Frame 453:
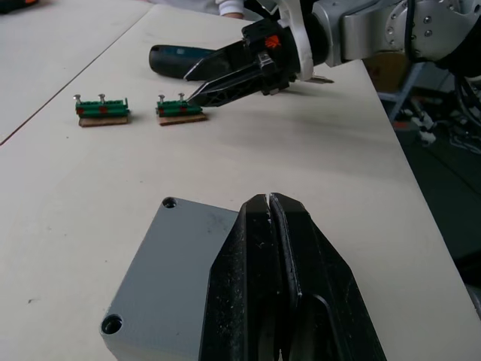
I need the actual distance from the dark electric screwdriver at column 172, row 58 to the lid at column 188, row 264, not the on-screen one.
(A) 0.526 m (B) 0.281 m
B
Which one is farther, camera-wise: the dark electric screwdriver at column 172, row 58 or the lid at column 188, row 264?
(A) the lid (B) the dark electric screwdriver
B
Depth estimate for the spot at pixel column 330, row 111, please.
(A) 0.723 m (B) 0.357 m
B
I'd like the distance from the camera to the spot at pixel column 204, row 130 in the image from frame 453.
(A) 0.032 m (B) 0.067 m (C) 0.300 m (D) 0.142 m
C
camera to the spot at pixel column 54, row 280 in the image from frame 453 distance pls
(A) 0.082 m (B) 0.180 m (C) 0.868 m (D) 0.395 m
B
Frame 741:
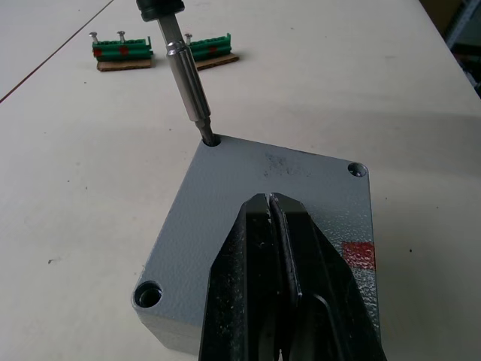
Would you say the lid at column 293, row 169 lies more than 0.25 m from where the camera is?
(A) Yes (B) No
B
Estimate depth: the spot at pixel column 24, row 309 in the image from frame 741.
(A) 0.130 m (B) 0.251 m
A
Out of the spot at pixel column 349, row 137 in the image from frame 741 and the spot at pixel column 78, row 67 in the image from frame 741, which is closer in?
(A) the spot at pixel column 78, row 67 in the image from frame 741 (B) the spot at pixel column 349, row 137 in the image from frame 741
B
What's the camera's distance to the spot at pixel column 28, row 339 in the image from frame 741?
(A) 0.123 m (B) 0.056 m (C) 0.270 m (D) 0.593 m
A
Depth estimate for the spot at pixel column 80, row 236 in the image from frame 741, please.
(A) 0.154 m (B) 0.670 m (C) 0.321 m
A
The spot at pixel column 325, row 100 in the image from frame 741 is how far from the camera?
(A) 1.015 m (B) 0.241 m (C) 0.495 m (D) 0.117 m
B
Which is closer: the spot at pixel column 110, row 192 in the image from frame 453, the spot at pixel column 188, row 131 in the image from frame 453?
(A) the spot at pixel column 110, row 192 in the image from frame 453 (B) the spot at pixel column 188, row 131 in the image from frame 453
A
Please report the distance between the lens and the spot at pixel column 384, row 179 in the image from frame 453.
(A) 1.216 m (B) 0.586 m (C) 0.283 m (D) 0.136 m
C
